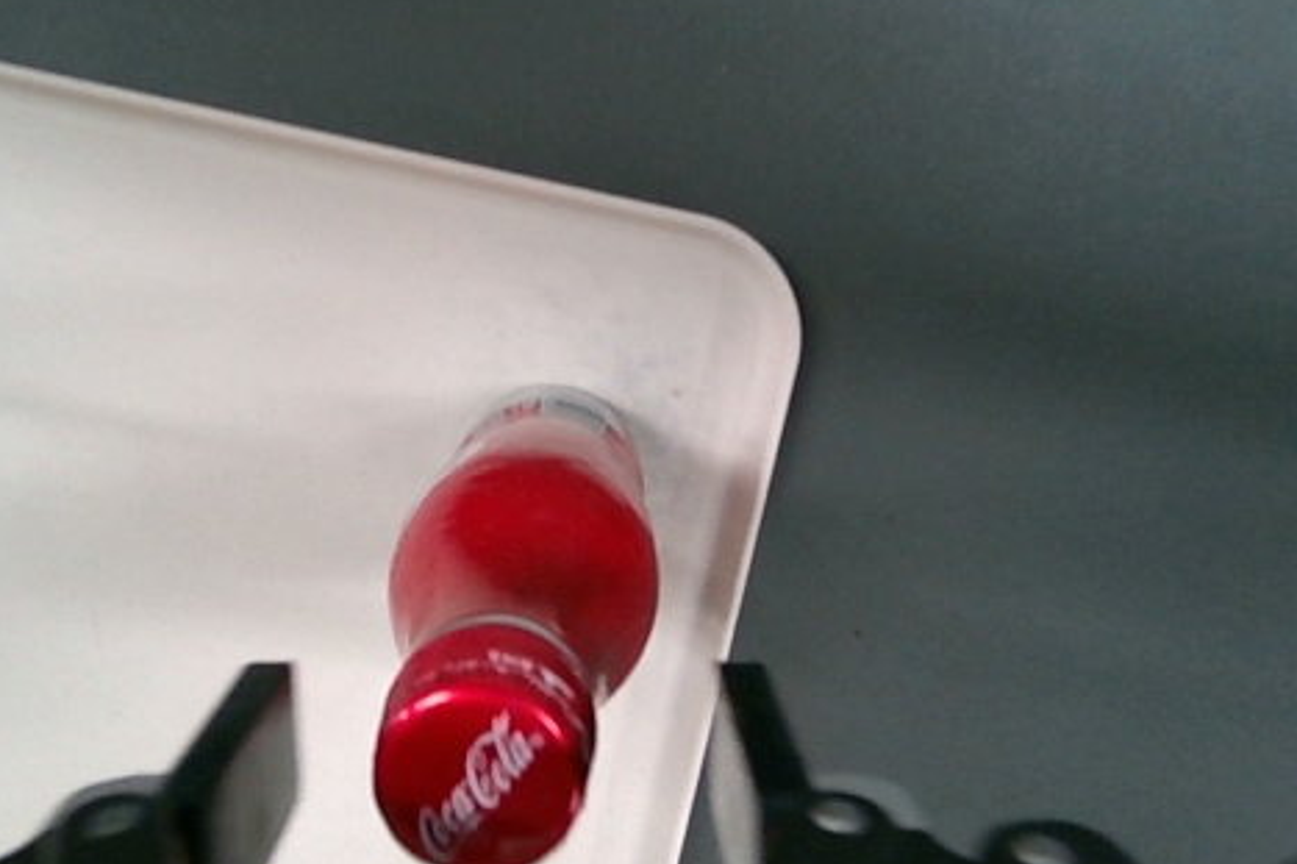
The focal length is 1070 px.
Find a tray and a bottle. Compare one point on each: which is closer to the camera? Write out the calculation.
Tray: pixel (65, 390), depth ~ 31.5 cm
Bottle: pixel (523, 570), depth ~ 17.3 cm
Compare the depths: 17.3 < 31.5
Closer to the camera: bottle
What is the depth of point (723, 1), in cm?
30.5
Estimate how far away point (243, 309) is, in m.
0.313
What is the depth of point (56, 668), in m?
0.321
